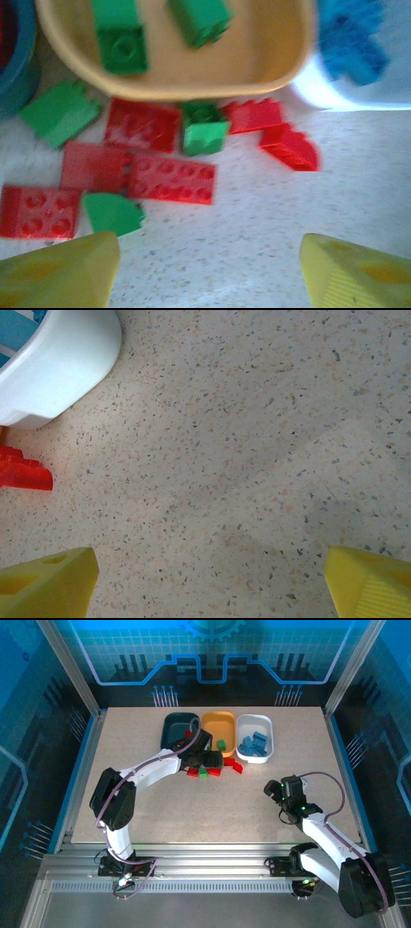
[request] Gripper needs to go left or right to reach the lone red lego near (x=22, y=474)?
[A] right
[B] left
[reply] B
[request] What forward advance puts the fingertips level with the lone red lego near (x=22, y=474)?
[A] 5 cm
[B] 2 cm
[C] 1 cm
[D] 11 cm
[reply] D
